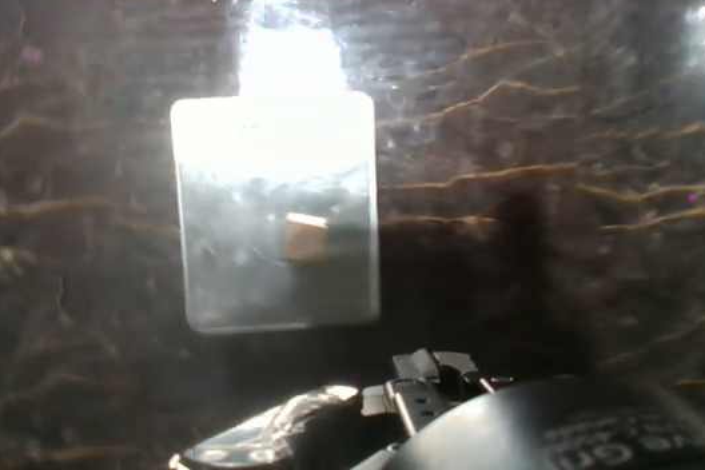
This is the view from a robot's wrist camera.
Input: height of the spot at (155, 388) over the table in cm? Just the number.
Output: 0.0
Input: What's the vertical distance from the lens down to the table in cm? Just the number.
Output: 33.3
